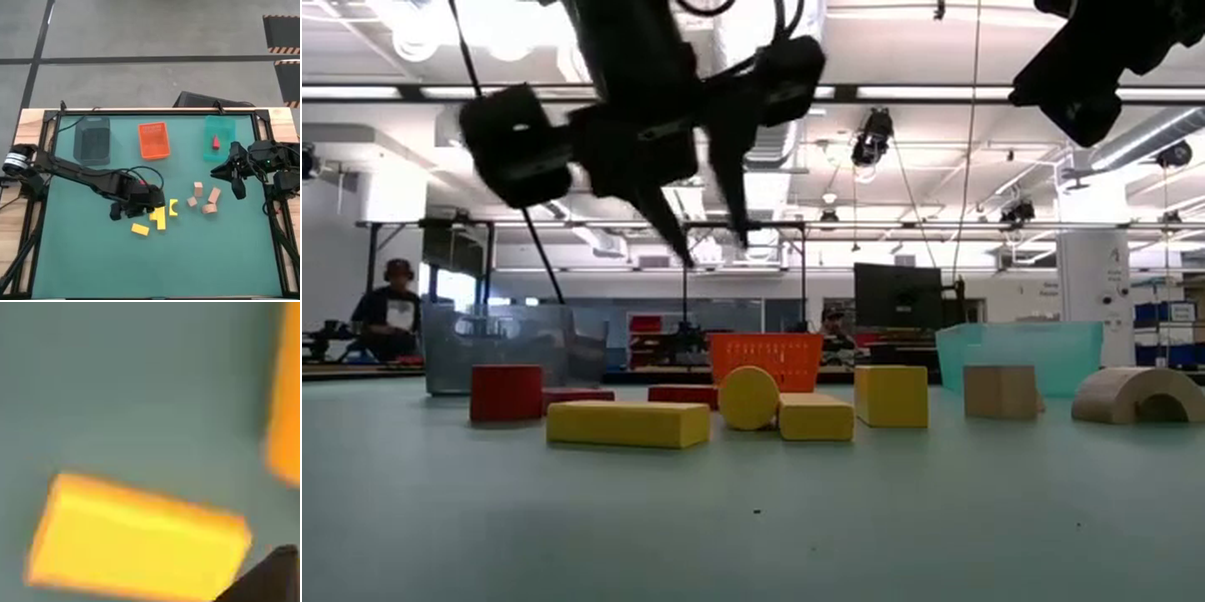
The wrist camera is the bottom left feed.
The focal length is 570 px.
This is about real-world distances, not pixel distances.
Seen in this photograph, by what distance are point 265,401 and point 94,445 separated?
0.052m

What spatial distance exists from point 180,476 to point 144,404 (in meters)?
0.026

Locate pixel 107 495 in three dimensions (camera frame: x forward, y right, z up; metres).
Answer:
(0.174, -0.011, -0.013)

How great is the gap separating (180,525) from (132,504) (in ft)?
0.050

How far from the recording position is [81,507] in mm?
169

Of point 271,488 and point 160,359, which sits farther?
point 271,488

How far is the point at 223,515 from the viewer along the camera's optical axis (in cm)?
18.9

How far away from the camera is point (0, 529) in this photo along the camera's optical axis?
0.605ft

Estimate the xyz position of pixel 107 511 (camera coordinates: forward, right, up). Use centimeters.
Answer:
(17.1, -1.1, -1.7)

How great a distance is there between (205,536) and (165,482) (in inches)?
0.83

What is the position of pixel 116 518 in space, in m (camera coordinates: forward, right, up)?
(0.172, -0.009, -0.019)

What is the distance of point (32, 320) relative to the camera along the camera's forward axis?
0.519 ft

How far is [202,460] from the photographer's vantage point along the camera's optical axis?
0.594 feet

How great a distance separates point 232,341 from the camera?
0.165m

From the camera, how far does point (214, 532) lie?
0.178 meters

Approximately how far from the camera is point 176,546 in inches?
6.99

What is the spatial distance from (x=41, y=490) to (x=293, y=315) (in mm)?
89

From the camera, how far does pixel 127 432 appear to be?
174 mm

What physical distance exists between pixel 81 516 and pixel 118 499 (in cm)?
1.1
